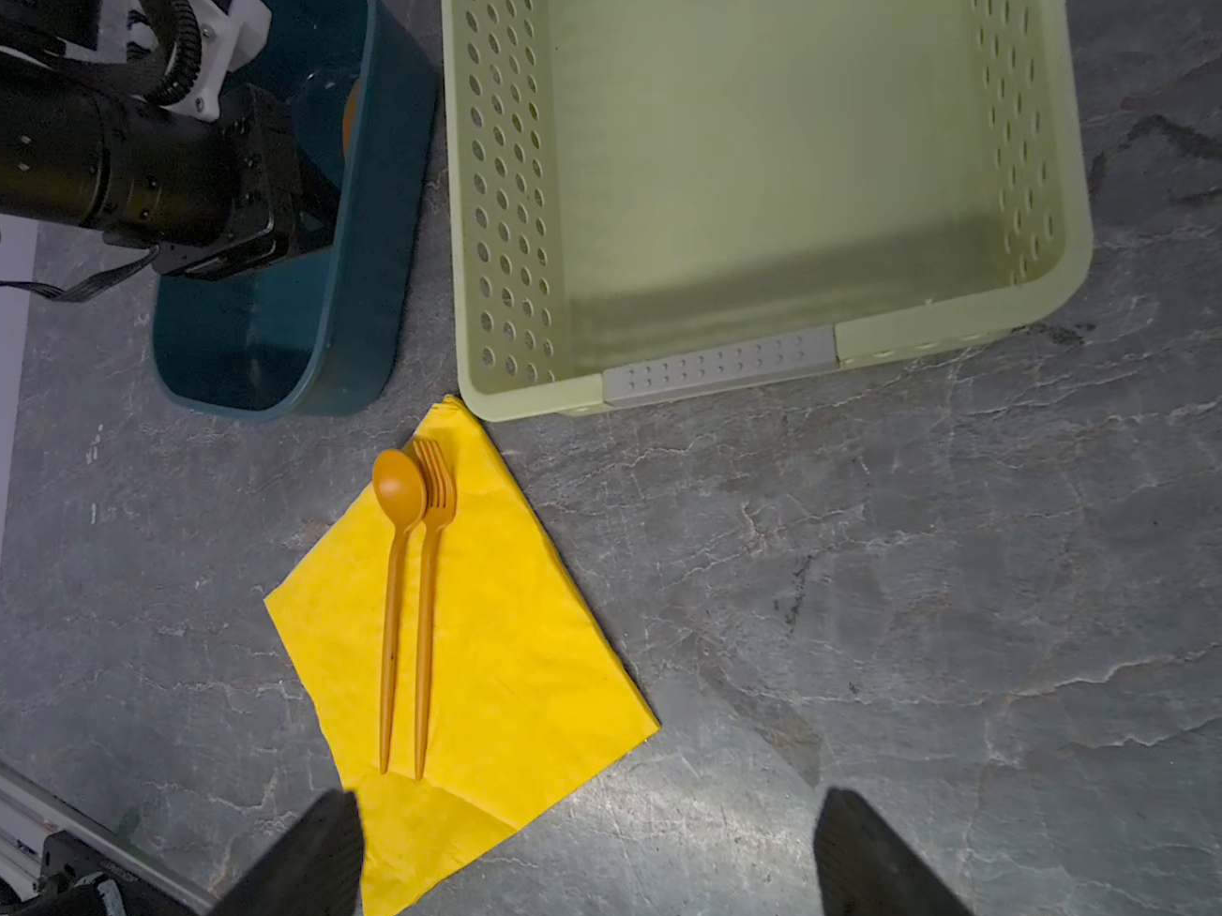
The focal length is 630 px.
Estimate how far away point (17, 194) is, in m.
0.244
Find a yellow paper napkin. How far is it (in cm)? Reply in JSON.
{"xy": [535, 711], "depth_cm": 32.2}
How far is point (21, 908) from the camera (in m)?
0.448
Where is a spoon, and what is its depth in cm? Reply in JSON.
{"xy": [399, 484], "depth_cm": 36.0}
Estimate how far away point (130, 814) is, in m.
0.487
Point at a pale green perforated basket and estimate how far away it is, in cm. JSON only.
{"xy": [767, 152], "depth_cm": 28.7}
